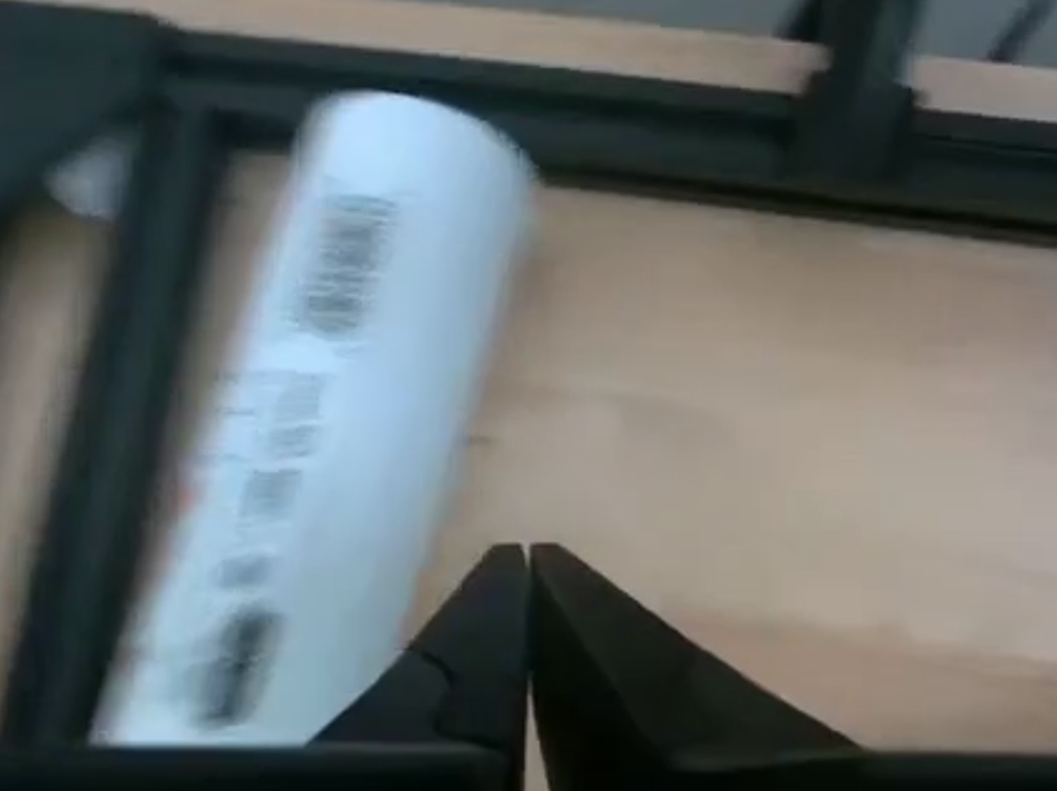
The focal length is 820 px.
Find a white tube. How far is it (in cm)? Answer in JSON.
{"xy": [327, 455], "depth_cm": 14.1}
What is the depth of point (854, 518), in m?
0.176
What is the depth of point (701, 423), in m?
0.181
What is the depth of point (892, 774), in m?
0.035
